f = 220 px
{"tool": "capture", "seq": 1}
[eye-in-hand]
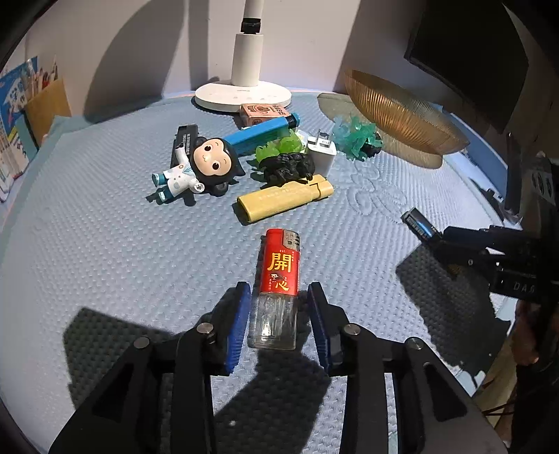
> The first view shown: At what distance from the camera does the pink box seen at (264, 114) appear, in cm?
Approx. 22.5 cm.
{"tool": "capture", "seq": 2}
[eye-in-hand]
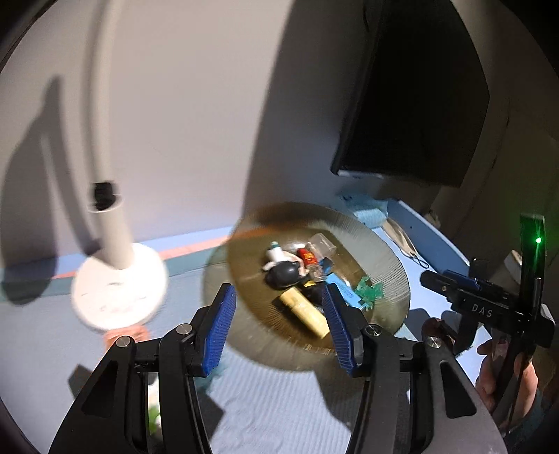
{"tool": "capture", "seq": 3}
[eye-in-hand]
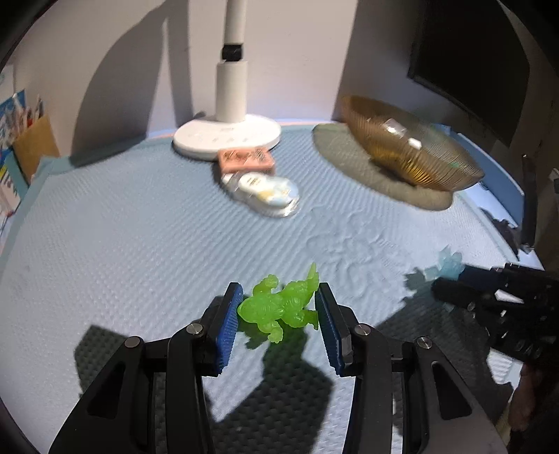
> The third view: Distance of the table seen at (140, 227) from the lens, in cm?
Approx. 16.4 cm.
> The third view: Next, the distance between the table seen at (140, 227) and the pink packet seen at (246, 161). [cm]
Approx. 12.3 cm.
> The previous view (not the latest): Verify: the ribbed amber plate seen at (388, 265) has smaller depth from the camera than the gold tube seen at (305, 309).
No.
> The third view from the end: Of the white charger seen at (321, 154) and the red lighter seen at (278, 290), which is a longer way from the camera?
The white charger.
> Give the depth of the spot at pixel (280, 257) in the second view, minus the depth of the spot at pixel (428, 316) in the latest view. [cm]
18.9 cm.
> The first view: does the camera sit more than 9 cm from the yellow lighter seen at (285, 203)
Yes.
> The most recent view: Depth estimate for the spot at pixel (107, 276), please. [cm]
Approx. 12.7 cm.
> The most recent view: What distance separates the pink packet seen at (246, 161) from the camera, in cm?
Approx. 21.0 cm.
